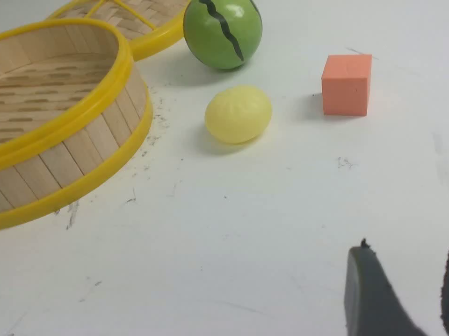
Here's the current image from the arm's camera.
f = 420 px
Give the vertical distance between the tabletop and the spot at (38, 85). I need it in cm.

It's 3.4 cm up.

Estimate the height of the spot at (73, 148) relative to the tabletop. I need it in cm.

Its height is 4.3 cm.

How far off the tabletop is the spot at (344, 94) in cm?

Its height is 2.2 cm.

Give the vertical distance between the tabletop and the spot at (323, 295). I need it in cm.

It's 0.0 cm up.

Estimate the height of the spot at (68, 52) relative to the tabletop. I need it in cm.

It's 4.1 cm up.

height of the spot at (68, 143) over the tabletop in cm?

Its height is 4.8 cm.

